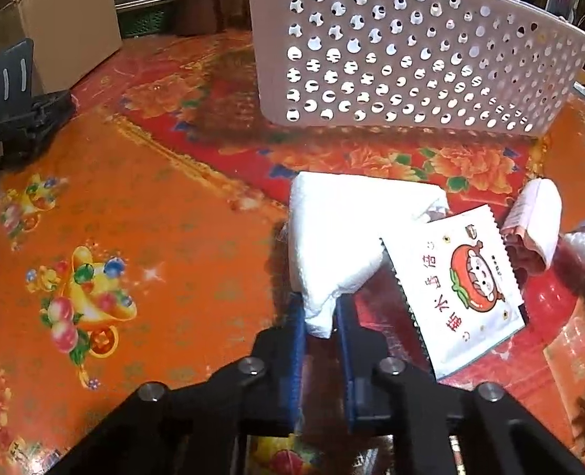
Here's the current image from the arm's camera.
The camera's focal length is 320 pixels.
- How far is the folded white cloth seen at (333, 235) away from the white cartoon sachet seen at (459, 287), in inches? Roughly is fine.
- That's roughly 2 in.
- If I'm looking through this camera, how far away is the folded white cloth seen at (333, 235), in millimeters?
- About 128 mm.
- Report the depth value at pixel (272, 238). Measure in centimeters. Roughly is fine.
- 17 cm, roughly.
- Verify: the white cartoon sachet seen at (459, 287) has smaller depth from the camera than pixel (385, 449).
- No.
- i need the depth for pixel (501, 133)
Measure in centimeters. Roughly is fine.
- Around 23 cm.
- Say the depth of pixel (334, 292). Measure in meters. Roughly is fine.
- Somewhere near 0.12 m.
